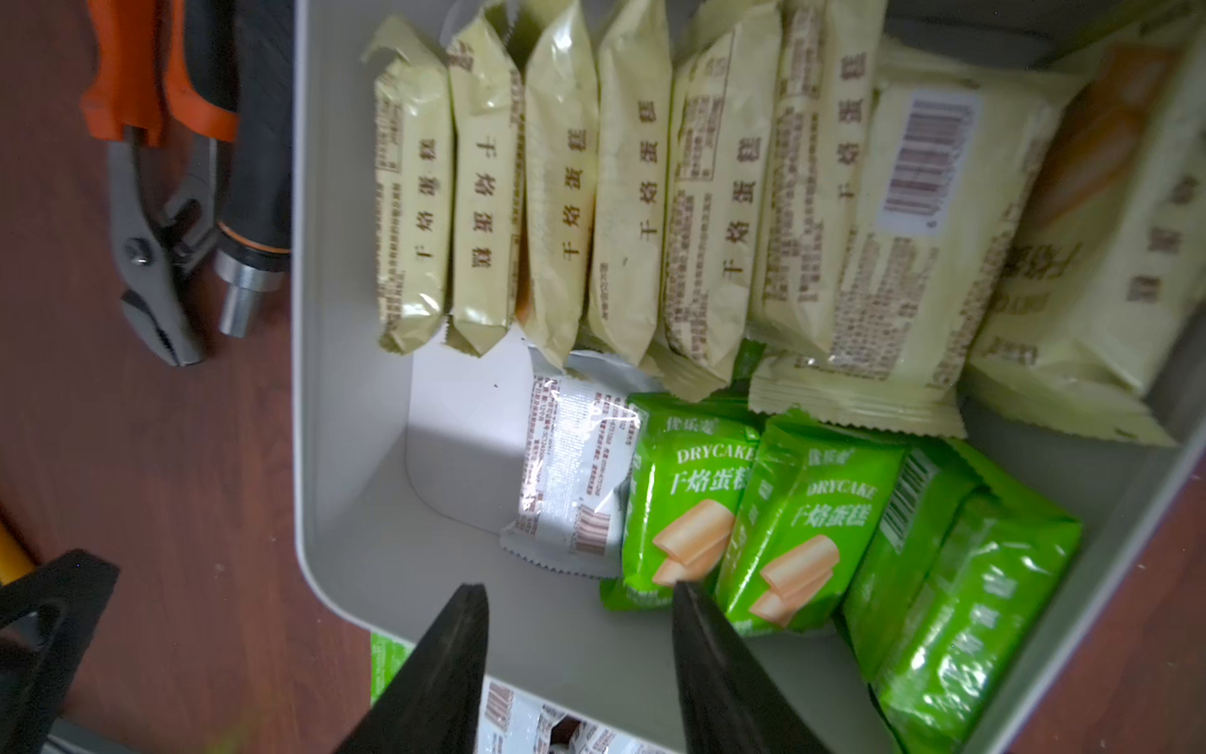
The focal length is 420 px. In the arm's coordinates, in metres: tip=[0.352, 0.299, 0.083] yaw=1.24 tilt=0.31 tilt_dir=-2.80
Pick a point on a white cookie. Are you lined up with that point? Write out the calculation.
White cookie: at (575, 471)
Going straight down, the gripper lands at: (624, 481)
Gap right in the image ≈ -0.019 m
Gap up in the image ≈ 0.002 m
Image right, in the arm's axes = (cos(yaw), sin(yaw)) = (cos(1.24), sin(1.24)) = (0.325, 0.946)
Image up, in the arm's axes = (-sin(yaw), cos(yaw)) = (-0.946, 0.325)
Move = gap right × image right + gap up × image up = -0.019 × (0.325, 0.946) + 0.002 × (-0.946, 0.325) = (-0.008, -0.017) m
Goal = tip + move = (0.352, 0.299) + (-0.008, -0.017) = (0.344, 0.282) m
Length of the move = √((-0.008)² + (-0.017)²) = 0.019 m
Lined up (within 0.02 m)? 0.019 < 0.02, so yes
